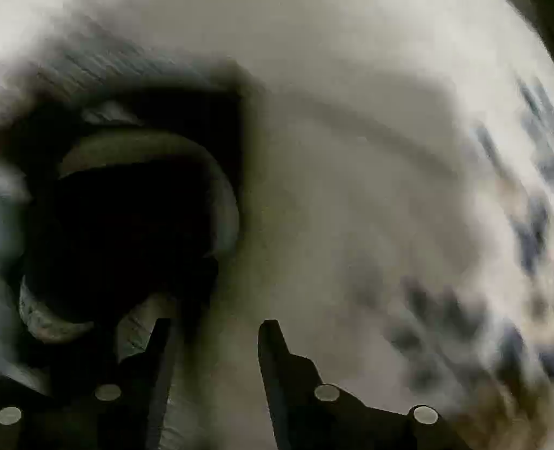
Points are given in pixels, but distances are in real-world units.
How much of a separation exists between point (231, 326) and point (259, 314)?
13 mm

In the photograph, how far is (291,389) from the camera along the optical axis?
0.241 feet

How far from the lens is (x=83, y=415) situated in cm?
5.5

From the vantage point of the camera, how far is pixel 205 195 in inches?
4.99

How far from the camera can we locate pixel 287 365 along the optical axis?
83 millimetres

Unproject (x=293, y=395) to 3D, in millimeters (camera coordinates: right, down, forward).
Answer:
(5, 39, 71)

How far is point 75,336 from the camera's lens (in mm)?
111

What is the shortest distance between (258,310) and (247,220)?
0.123 ft

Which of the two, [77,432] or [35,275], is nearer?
[77,432]

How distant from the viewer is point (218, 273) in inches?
5.10

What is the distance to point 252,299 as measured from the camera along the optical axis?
13.5 cm

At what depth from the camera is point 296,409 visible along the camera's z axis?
0.066m

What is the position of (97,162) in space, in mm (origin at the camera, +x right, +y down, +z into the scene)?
(-70, -26, 116)

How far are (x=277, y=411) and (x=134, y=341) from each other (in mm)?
72

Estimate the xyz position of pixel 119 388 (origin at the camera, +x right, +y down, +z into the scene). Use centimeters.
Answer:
(-3.6, 3.9, 6.5)

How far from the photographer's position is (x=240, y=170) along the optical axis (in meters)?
0.138

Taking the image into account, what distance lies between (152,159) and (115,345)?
0.250 feet

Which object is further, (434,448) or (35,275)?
(35,275)

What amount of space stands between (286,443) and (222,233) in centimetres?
8.4

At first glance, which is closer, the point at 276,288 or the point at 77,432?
the point at 77,432
